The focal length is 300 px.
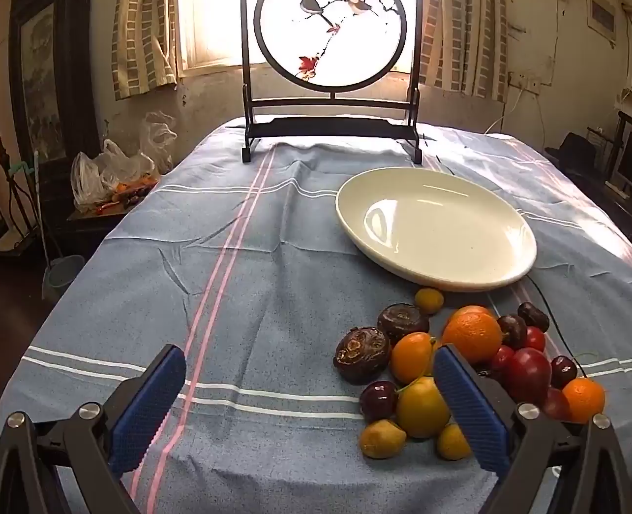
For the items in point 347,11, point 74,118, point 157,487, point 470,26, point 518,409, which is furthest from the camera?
point 74,118

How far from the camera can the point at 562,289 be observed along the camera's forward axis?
27.5cm

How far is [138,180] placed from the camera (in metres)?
1.073

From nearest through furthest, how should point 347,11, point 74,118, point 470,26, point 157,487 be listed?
point 157,487
point 347,11
point 470,26
point 74,118

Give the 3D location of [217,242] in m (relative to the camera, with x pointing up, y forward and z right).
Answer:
(0.017, 0.341, -0.115)

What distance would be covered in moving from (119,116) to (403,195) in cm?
147.6

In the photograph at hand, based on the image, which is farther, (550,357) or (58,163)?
(58,163)

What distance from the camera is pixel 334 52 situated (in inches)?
19.61

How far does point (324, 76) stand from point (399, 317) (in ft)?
1.654

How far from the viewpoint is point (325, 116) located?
1.916 feet

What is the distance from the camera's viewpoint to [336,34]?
0.473 m

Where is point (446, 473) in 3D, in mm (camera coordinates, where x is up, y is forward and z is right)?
(-132, 138, 82)

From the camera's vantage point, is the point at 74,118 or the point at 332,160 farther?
the point at 74,118

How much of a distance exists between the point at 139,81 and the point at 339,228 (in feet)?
3.666

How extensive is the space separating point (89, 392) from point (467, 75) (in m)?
1.365

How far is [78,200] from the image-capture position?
91.9 cm

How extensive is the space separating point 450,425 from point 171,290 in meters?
0.271

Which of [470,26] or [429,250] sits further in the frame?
[470,26]

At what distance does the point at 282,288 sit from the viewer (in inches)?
11.05

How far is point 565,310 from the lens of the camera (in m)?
0.249

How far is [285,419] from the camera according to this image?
185mm

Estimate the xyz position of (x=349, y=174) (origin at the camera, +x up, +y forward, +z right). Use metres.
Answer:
(0.142, 0.505, 0.059)

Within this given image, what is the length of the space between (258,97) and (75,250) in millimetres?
1143
